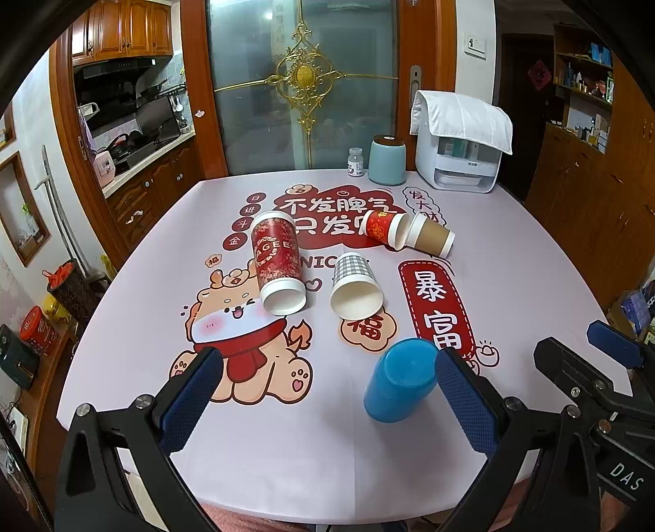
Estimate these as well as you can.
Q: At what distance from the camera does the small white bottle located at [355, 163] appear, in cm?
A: Roughly 70.3 cm from the viewpoint.
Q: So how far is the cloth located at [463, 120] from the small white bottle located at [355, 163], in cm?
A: approx 35.0 cm
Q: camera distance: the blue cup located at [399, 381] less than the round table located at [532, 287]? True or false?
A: true
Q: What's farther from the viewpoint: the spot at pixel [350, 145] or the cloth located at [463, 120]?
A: I think the spot at pixel [350, 145].
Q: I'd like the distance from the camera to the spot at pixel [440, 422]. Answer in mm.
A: 243 mm.
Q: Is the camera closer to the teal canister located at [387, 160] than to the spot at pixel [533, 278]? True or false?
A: false
